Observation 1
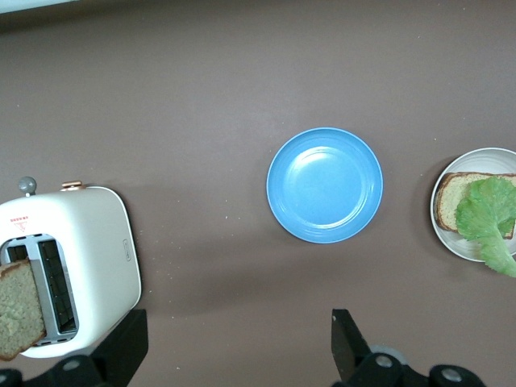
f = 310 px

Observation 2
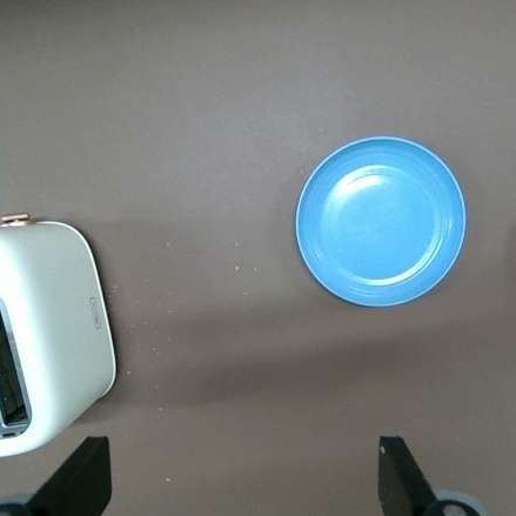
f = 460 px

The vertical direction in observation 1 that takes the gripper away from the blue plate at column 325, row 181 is down.
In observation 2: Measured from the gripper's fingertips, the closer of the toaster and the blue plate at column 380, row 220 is the toaster.
